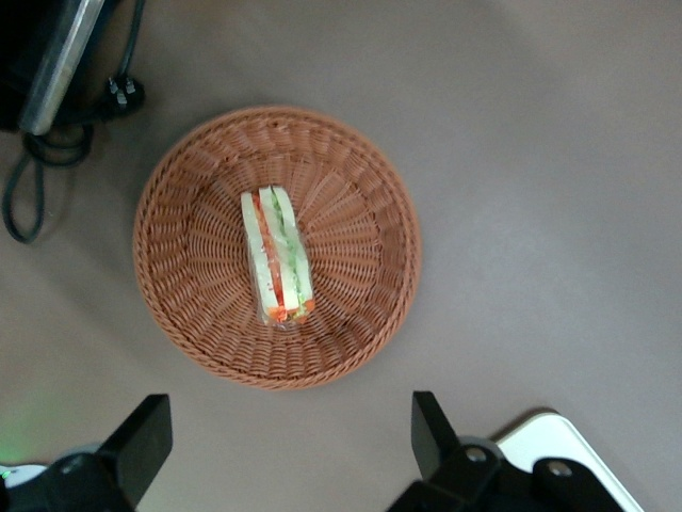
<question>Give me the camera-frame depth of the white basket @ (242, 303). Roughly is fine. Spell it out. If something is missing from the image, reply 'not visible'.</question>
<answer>not visible</answer>
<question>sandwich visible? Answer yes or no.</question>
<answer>yes</answer>
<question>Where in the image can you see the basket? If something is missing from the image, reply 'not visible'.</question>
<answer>(362, 245)</answer>
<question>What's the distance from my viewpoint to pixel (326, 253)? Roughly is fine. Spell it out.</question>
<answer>forty-six centimetres</answer>
